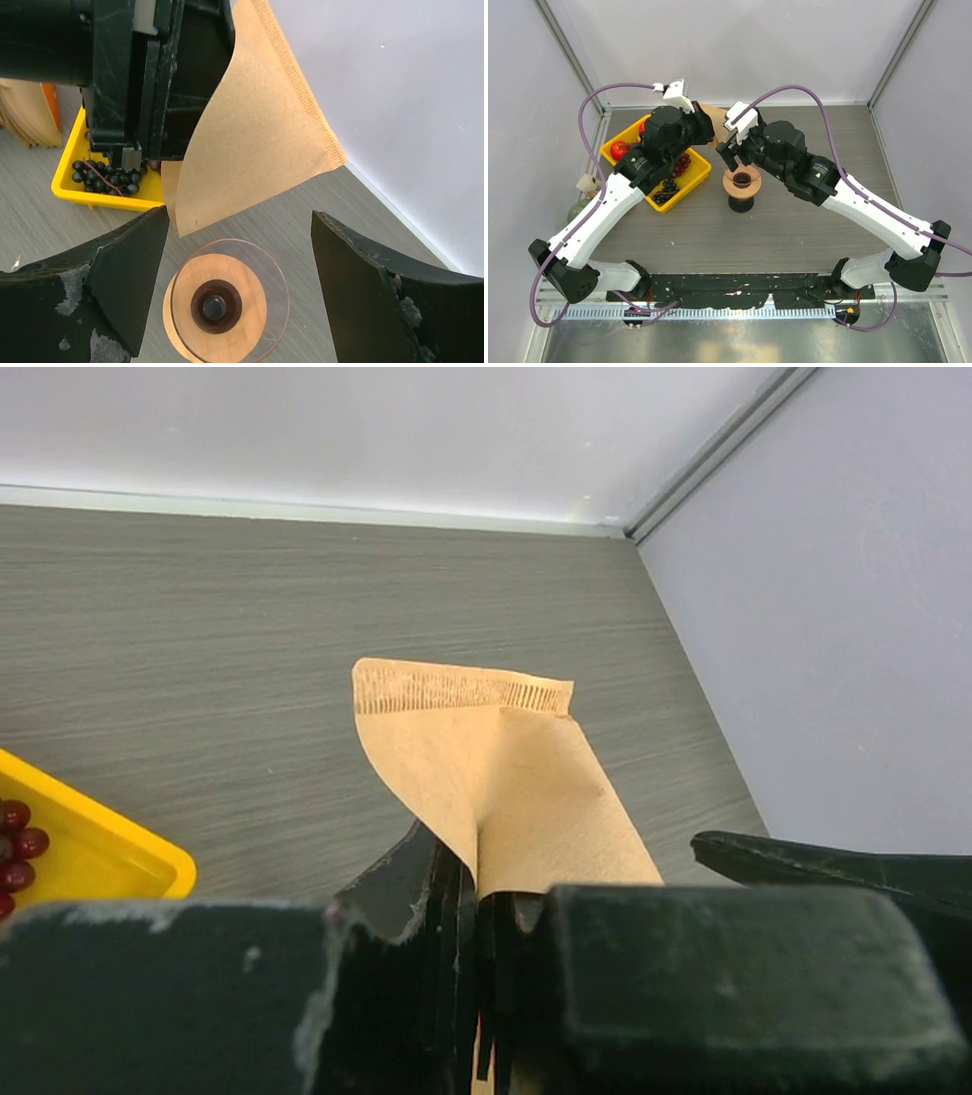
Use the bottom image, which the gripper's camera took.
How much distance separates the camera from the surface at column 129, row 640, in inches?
19.1
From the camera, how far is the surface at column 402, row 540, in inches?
26.4
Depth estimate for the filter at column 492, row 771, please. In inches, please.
5.2
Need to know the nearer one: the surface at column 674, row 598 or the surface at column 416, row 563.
surface at column 416, row 563
